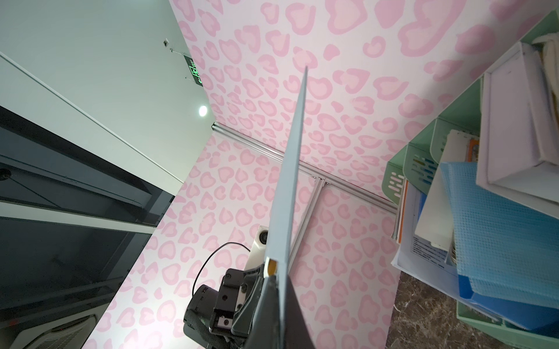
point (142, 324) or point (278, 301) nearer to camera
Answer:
Point (278, 301).
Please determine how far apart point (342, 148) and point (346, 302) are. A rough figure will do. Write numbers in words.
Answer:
Fifty-three centimetres.
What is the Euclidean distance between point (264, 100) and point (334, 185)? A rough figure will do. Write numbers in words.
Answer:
Forty-four centimetres.
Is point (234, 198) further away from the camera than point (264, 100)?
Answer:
Yes.
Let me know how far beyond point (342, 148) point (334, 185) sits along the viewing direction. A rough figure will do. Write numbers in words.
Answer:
Eighteen centimetres.
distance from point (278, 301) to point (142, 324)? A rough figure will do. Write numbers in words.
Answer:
Ninety-one centimetres.
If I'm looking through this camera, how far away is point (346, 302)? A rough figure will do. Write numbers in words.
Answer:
Seventy-three centimetres.
